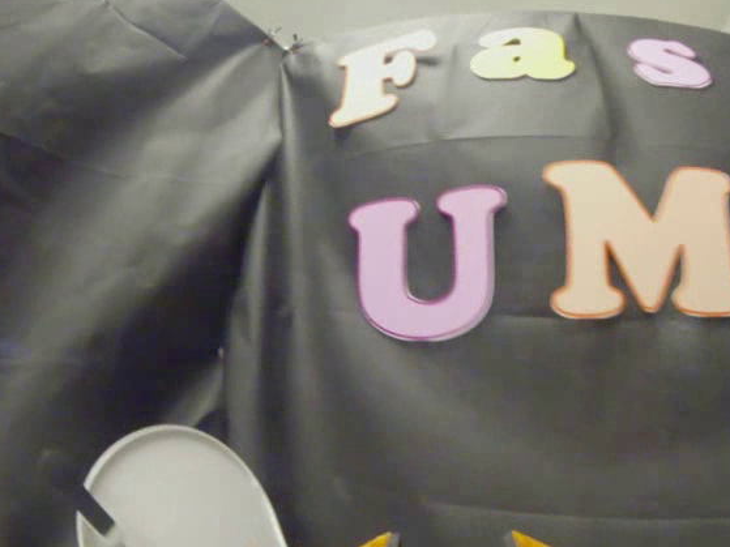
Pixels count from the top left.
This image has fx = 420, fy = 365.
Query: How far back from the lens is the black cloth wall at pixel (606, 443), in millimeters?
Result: About 476 mm.
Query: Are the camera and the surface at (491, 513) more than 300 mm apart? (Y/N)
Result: Y.
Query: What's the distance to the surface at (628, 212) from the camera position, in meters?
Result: About 0.578 m.
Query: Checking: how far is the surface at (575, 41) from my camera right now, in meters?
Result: About 0.754 m.
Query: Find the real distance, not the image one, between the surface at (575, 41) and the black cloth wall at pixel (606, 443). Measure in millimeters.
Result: About 981 mm.
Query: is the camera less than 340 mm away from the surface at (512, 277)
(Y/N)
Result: N.
